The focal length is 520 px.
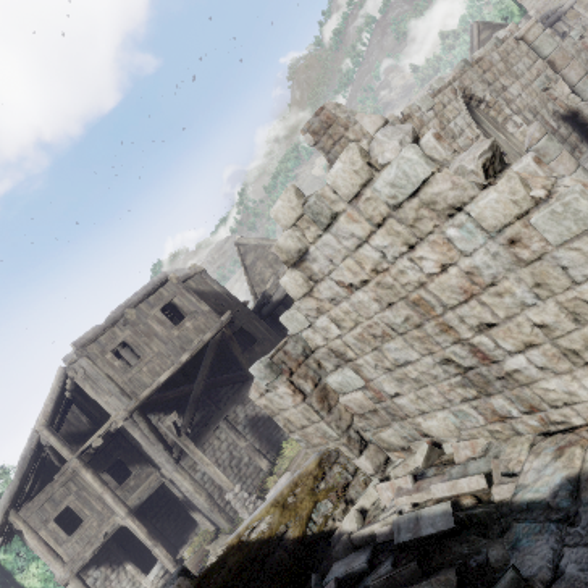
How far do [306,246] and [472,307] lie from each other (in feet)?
7.35

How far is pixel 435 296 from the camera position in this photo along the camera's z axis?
5826 millimetres

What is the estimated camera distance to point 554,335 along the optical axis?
5.13 meters

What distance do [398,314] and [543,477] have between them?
2.42 meters

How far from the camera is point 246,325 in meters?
24.2

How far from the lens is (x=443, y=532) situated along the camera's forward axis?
5.70 metres

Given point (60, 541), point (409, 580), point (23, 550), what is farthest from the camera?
point (23, 550)

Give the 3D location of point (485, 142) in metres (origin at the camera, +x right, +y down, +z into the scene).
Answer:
(1.78, -1.40, 4.59)

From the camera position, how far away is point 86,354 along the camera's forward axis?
63.0 feet

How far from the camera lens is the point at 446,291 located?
567 cm

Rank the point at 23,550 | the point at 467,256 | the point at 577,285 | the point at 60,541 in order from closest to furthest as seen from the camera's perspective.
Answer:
the point at 577,285, the point at 467,256, the point at 60,541, the point at 23,550

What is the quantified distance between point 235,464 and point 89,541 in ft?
20.3

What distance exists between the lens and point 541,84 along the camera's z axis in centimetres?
1635

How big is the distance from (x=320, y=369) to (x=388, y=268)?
3380 mm

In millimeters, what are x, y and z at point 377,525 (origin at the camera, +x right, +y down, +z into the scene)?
(1058, 2852, 6429)

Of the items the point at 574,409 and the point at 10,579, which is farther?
the point at 10,579

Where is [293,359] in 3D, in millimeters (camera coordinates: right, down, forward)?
(29, 1090, 8823)

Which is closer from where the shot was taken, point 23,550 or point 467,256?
point 467,256

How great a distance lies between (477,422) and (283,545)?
3.45 meters

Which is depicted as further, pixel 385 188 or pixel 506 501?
pixel 506 501

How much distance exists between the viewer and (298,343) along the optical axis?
354 inches

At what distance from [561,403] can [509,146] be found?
11333mm

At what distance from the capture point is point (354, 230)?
598cm
